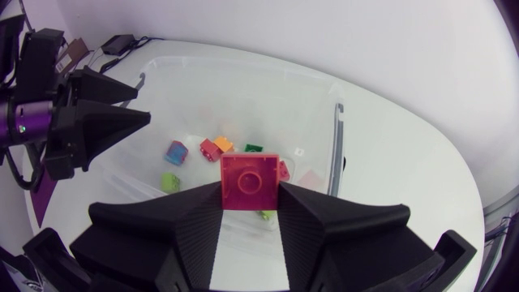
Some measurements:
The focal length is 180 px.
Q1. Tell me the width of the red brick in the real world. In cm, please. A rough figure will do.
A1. Roughly 3 centimetres.

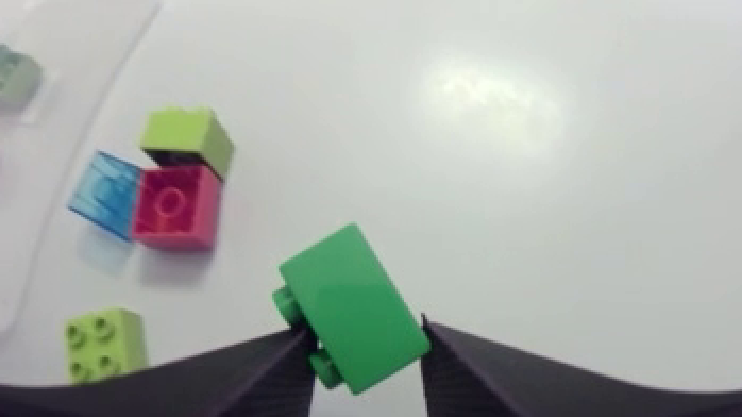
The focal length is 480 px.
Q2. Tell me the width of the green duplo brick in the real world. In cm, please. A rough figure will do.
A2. Roughly 2 centimetres.

